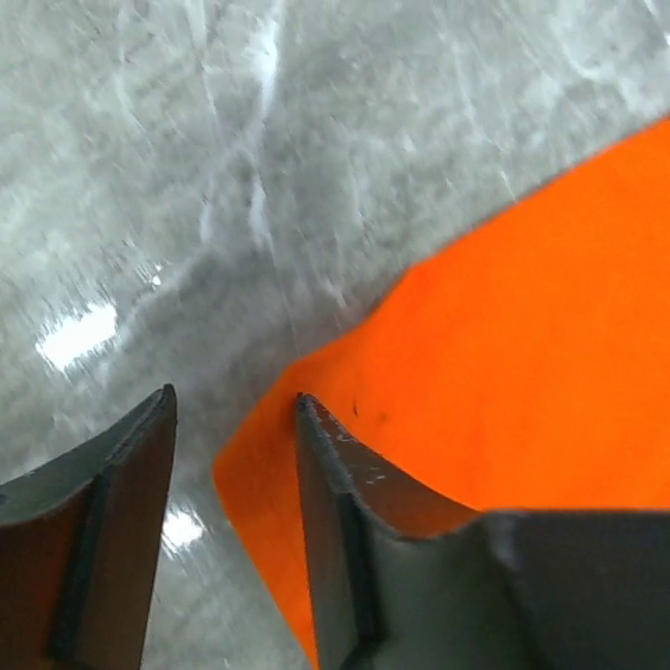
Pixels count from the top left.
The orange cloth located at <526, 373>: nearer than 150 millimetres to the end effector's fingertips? yes
